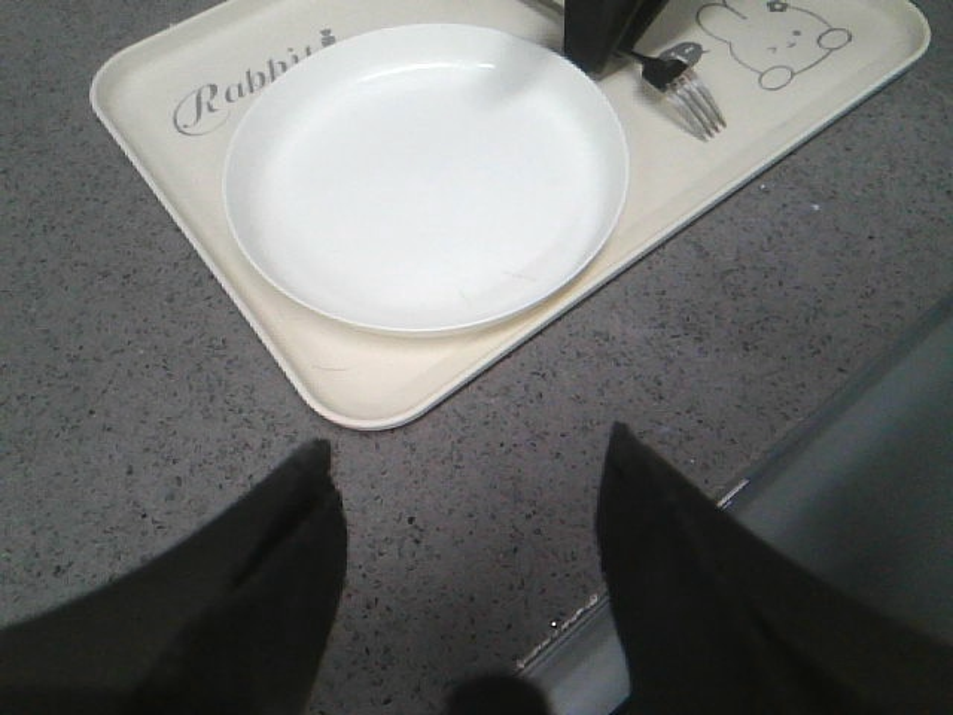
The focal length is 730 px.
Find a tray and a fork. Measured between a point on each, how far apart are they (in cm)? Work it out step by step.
Tray: at (170, 97), depth ≈ 38.6 cm
Fork: at (670, 75), depth ≈ 36.3 cm
Difference across the image ≈ 25.6 cm
Depth difference = 38.6 − 36.3 = 2.3 cm
Straight-line distance = √(difference across the image² + depth difference²) = √(25.6² + 2.3²) = 25.7 cm
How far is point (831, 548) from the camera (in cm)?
26.1
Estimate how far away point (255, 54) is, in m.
0.400
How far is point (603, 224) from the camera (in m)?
0.320
